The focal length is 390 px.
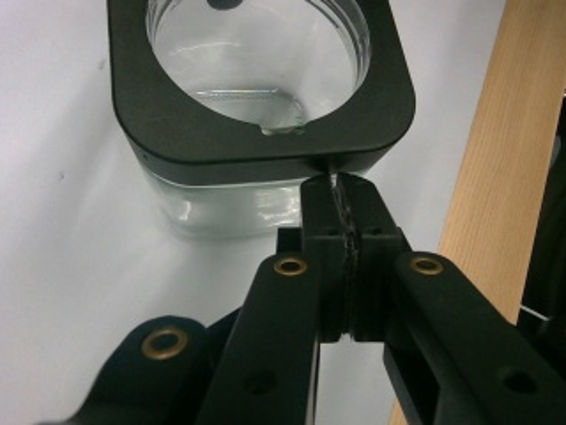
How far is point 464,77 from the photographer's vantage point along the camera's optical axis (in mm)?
219

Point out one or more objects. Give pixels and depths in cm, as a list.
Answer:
- jar [259,114]: 18.4 cm

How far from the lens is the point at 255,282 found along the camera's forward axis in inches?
2.79

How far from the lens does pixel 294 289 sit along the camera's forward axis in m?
0.068

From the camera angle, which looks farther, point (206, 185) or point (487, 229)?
point (487, 229)

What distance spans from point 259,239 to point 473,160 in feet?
0.427

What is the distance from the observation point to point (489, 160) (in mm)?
212

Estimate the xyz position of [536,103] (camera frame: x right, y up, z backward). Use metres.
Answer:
(0.161, 0.069, -0.232)

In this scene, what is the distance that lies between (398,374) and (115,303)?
0.384 feet

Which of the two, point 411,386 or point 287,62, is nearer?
point 411,386

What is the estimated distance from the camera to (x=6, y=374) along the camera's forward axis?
0.139m

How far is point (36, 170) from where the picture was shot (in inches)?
6.29

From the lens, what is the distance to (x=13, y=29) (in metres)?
0.175

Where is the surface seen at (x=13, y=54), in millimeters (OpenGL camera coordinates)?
(-116, 68, -172)

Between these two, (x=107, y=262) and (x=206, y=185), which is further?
(x=107, y=262)

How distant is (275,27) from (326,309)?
0.548ft

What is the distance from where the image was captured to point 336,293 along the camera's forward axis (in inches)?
3.21

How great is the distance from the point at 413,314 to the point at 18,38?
199mm
